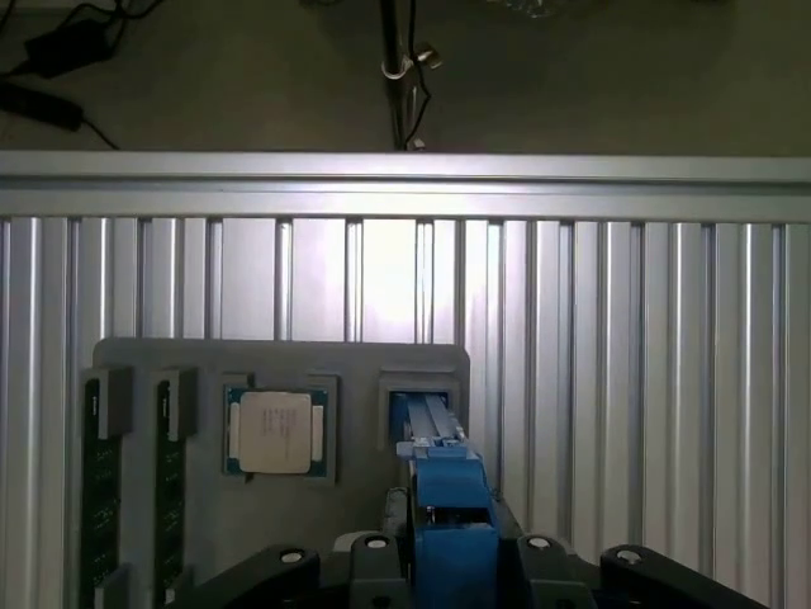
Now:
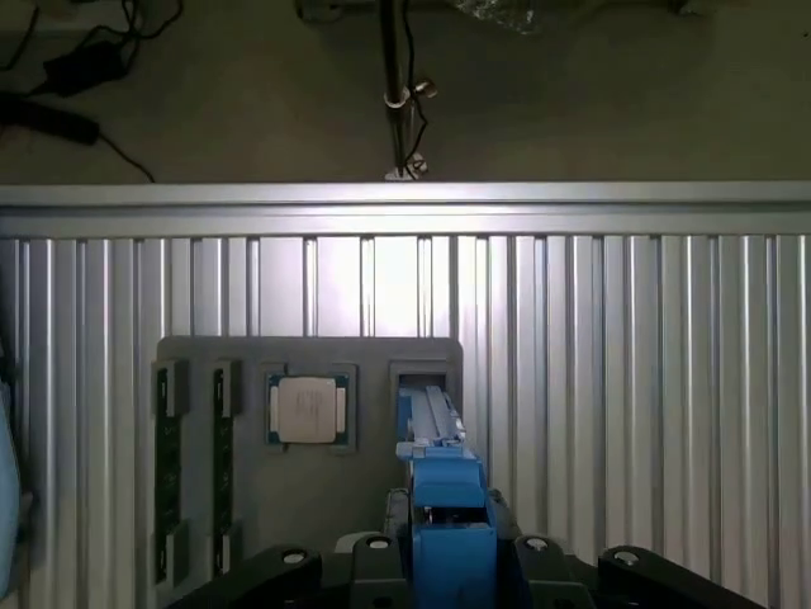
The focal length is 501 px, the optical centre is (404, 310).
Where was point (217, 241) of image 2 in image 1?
[170, 222]
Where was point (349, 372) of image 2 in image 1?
[328, 386]
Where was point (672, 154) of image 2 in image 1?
[688, 148]
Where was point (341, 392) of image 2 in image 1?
[318, 411]
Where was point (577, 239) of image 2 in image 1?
[612, 225]
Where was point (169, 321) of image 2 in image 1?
[110, 319]
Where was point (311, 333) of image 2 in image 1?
[284, 336]
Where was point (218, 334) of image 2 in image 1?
[170, 336]
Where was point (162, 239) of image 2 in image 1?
[104, 218]
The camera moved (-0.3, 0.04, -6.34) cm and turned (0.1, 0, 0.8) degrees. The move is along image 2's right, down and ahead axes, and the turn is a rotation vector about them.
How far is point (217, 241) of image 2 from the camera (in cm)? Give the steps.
Match in image 1: (170, 222)
Lens distortion: small
Without the rotation = (170, 222) rotated by (-0.1, 0, -0.8) degrees = (169, 226)
Parallax in x = 169 - 217 = -48 px
Pixels from centre = 169 - 404 = -235 px
Depth = (focal length · move right - pixels from centre · move ahead) / parallax = (501 · (-0.3) - (-235) · (-6.34)) / (-48) = (-150.3 - 1489.9) / (-48) = -1640.2 / (-48) = 34.2 cm
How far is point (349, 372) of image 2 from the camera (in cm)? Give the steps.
Match in image 1: (328, 386)
Lens distortion: small
Without the rotation = (328, 386) rotated by (-0.1, 0, -0.8) degrees = (329, 388)
Parallax in x = 329 - 349 = -20 px
Pixels from centre = 329 - 404 = -75 px
Depth = (focal length · move right - pixels from centre · move ahead) / parallax = (501 · (-0.3) - (-75) · (-6.34)) / (-20) = (-150.3 - 475.5) / (-20) = -625.8 / (-20) = 31.3 cm
